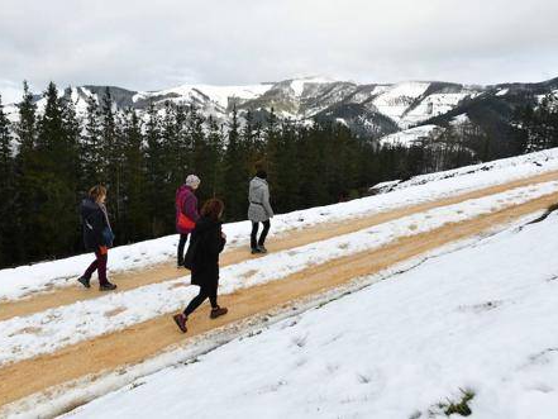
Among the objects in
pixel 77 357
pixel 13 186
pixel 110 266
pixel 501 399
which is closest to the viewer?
pixel 501 399

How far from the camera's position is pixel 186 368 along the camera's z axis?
623 cm

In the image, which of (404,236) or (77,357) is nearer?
(77,357)

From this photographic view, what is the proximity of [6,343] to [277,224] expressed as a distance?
32.2 feet

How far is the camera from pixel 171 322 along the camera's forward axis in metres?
8.12

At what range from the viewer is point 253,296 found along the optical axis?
363 inches

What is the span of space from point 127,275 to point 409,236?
8417 mm

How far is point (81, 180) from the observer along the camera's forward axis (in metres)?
36.0

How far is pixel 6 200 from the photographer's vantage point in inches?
1295

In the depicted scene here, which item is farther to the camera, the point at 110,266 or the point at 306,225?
the point at 306,225

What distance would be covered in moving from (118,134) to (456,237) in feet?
111

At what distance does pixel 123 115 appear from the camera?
4493 cm

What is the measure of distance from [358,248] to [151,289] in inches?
235

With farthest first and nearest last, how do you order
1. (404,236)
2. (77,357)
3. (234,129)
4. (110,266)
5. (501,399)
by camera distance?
(234,129) → (404,236) → (110,266) → (77,357) → (501,399)

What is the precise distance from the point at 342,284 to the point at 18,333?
6.74m

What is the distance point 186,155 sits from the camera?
44680mm

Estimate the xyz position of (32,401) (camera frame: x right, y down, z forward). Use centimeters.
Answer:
(-351, 274, 571)

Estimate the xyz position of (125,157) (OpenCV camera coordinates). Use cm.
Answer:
(-1453, -493, 3901)

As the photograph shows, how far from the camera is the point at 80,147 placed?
117 feet

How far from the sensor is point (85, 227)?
917cm

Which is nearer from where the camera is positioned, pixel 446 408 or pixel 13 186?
pixel 446 408

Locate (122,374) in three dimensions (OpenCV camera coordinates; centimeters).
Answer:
(-244, 256, 640)

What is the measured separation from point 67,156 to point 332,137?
45733 millimetres
